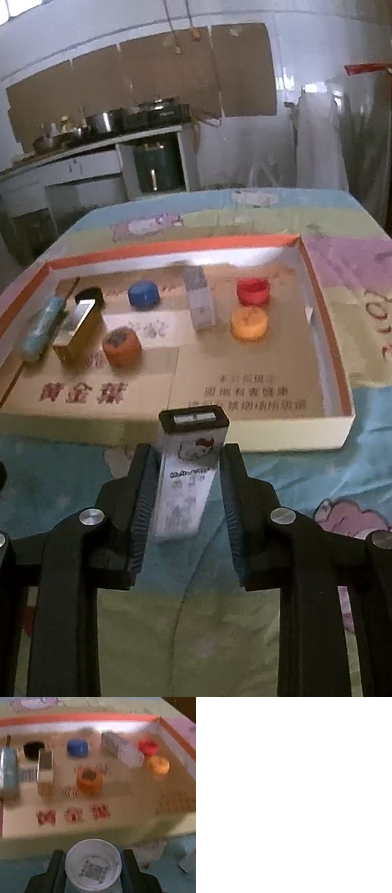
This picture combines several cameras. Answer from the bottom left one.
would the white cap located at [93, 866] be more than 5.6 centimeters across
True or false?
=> false
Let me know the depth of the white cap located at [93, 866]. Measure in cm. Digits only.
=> 11.5
